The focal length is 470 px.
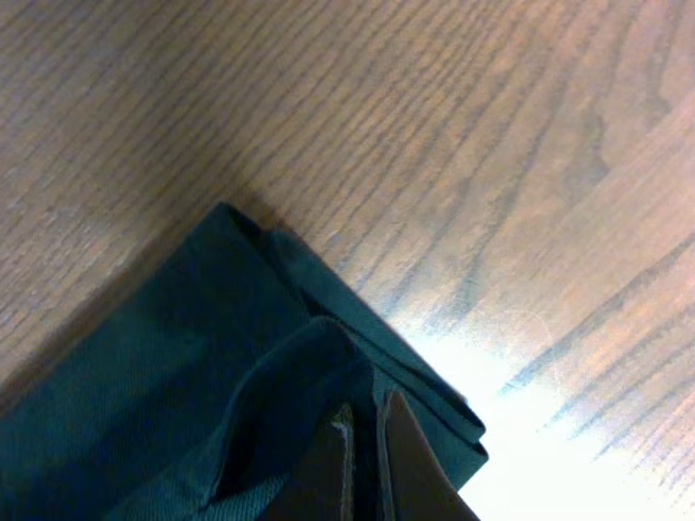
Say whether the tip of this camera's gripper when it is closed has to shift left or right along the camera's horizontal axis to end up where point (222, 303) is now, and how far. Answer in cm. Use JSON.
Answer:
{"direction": "left", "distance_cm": 4.4}

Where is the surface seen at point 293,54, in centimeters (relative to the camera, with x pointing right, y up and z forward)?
(-1.9, 7.2, 16.3)

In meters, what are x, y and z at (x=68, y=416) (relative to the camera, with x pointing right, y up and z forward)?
(-0.092, -0.051, 0.157)

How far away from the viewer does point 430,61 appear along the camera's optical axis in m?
0.168

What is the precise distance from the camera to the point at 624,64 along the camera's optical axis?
0.580 feet

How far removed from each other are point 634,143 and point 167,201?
0.178 metres

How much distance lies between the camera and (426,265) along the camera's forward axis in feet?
0.578

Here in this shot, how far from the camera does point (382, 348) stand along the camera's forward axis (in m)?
0.171

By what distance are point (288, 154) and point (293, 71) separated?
28 mm

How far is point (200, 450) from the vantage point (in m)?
0.159

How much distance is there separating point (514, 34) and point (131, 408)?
18.9 cm

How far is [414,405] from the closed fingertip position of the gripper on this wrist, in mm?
82

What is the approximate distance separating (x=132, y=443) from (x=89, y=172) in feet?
0.301

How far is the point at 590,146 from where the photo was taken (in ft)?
0.586

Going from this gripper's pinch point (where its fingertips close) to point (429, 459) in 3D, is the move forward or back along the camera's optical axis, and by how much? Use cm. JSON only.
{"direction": "back", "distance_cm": 2.7}

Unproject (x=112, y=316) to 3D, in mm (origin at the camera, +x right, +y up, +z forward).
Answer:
(-80, -19, 163)

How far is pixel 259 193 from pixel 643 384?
6.86 inches

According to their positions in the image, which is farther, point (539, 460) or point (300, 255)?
point (539, 460)

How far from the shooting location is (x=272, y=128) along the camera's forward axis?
165mm

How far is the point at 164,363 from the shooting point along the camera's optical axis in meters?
0.156

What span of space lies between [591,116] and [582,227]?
0.142 ft

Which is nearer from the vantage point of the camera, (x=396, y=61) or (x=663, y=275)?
(x=396, y=61)

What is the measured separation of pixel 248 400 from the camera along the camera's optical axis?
156 mm

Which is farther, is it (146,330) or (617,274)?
(617,274)

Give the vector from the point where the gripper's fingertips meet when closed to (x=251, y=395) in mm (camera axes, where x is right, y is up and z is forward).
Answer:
(-35, -10, 60)
